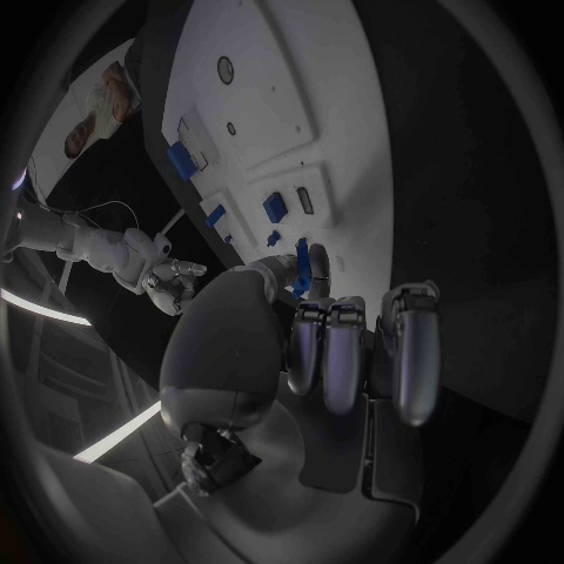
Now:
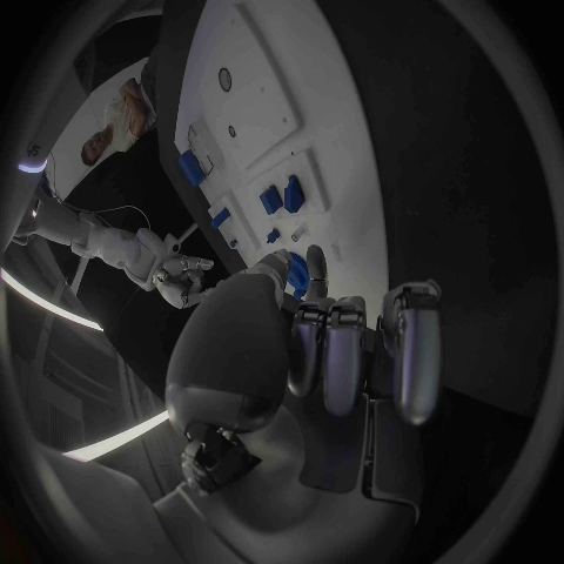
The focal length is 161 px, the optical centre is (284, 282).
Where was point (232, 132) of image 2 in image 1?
[231, 129]
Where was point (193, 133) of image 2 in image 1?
[184, 126]
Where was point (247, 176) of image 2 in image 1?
[246, 177]
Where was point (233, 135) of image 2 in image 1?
[232, 133]
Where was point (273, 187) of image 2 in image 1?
[277, 194]
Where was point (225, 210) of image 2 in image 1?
[219, 207]
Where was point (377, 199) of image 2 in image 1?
[390, 224]
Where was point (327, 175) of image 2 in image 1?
[339, 192]
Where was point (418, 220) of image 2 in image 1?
[427, 248]
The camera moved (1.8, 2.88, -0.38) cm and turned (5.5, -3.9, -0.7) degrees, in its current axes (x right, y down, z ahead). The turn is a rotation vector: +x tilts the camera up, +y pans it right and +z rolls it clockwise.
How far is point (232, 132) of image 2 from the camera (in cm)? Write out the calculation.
Match in image 1: (231, 129)
Lens distortion: too large to triangulate
Depth: about 15.6 cm
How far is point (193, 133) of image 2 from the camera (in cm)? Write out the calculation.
Match in image 1: (184, 126)
Lens distortion: too large to triangulate
Depth: about 18.2 cm
